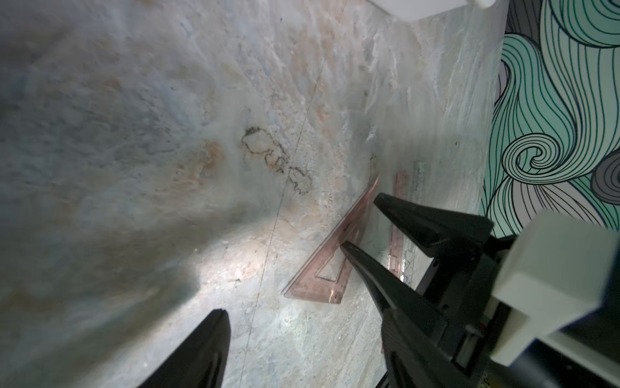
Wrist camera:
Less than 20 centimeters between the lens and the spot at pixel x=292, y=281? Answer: Yes
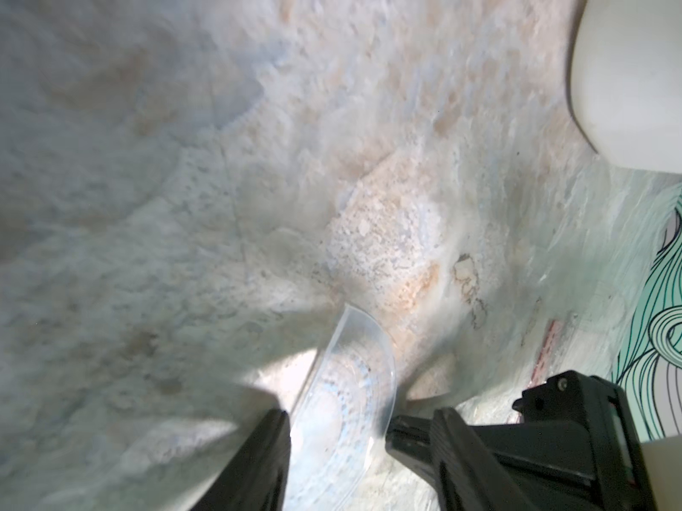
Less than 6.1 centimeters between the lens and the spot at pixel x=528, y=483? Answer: No
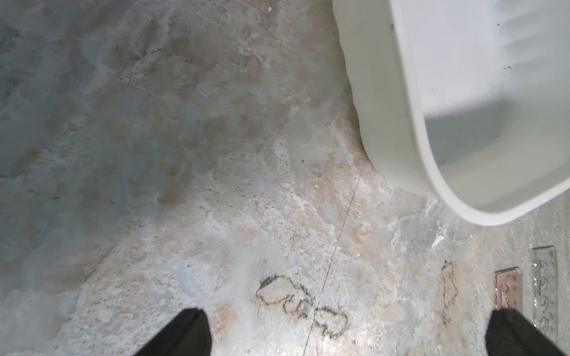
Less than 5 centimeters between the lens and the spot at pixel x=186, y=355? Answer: No
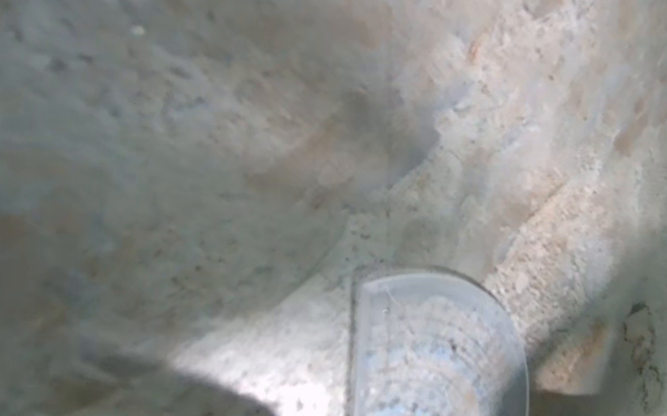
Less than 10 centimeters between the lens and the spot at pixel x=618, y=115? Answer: No
